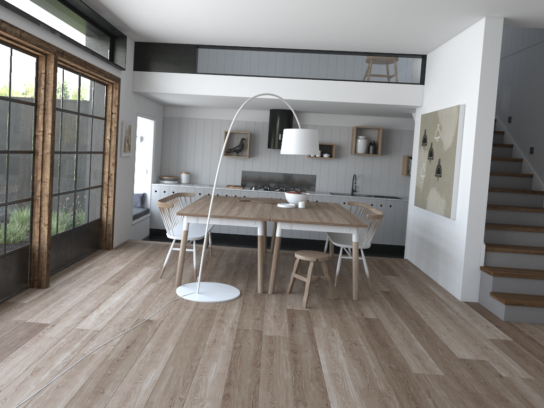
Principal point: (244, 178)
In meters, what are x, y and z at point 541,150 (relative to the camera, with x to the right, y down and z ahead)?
(3.55, -0.35, 5.64)

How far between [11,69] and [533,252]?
5165 millimetres

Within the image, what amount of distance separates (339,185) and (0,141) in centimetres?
593

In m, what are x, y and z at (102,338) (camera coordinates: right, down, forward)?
(-1.01, 1.14, 3.34)

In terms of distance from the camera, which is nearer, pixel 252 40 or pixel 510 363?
pixel 510 363

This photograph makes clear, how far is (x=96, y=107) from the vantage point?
5.76m

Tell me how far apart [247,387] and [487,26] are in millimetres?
4053

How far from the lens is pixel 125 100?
6.36 m

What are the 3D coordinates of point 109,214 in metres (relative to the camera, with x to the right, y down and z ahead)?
(-1.77, 0.46, 6.14)

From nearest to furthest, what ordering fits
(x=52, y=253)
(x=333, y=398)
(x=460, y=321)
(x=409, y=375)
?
(x=333, y=398)
(x=409, y=375)
(x=460, y=321)
(x=52, y=253)

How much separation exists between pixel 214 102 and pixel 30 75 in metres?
3.71

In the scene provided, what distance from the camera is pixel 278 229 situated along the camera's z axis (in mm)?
4641

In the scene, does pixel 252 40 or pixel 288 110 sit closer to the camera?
pixel 252 40

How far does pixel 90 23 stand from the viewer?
5.35 meters

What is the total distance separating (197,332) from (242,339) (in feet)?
1.15

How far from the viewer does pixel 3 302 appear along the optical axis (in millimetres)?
3976

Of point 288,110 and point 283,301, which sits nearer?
point 283,301

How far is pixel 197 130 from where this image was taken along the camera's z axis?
8530 millimetres

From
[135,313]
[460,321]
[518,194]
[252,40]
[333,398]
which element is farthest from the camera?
[252,40]

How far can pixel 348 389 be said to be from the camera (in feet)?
9.23

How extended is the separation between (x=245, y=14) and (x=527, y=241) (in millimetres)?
3859

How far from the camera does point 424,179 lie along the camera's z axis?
5.95 metres

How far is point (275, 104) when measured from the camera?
737cm
